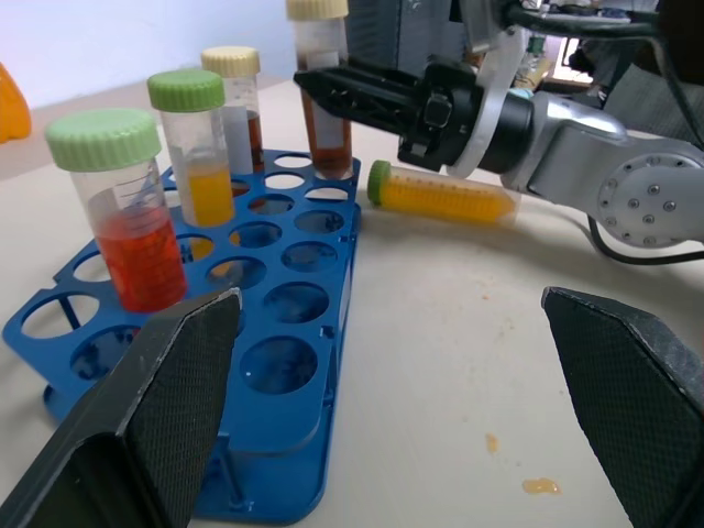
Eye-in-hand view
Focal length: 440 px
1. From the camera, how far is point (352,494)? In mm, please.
162
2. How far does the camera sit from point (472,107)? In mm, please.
247
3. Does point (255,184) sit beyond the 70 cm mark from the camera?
no
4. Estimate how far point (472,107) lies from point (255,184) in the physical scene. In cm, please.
14.1
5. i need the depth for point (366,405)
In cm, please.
19.5
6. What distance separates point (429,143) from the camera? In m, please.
0.260
